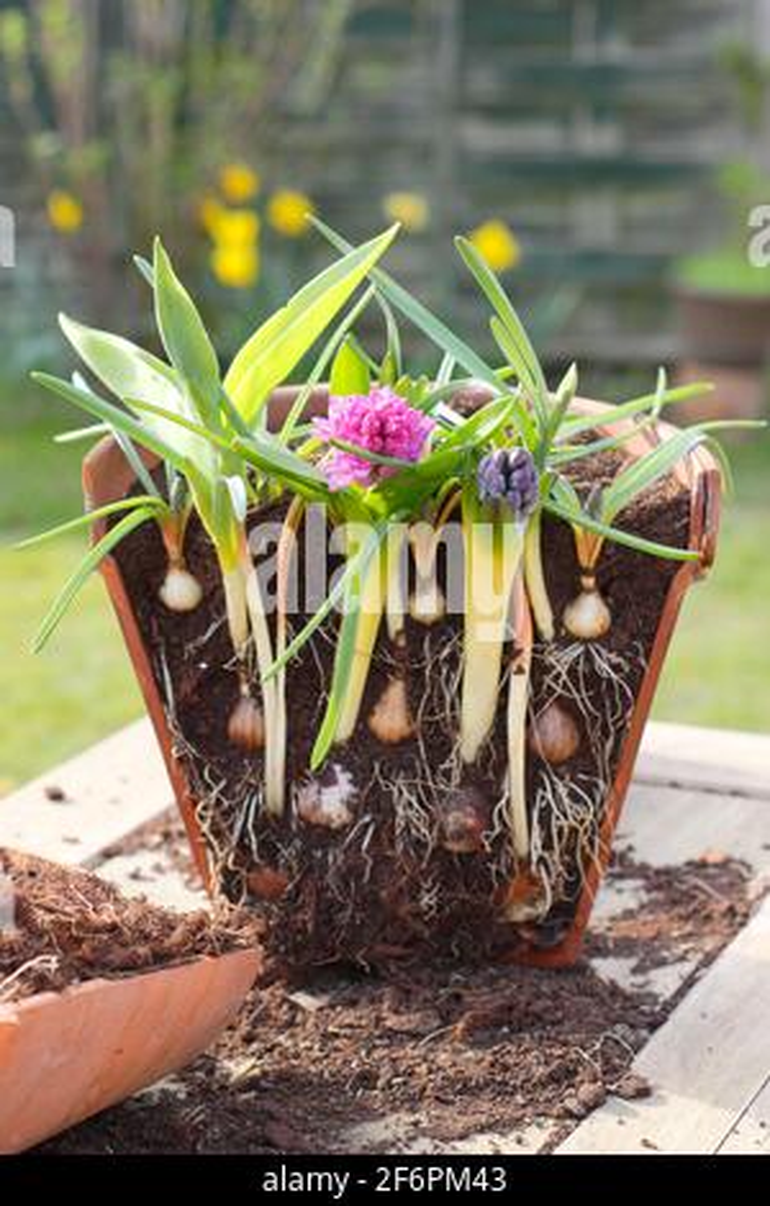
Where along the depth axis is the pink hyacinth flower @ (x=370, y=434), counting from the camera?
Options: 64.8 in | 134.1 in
64.8 in
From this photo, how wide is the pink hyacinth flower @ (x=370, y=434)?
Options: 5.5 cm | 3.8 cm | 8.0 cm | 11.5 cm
5.5 cm
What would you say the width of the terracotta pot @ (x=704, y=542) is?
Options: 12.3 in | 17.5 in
12.3 in
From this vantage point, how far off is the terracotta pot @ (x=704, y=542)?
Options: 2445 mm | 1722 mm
1722 mm
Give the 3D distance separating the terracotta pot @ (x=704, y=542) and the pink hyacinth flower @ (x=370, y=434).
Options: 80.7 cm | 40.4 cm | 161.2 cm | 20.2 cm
20.2 cm
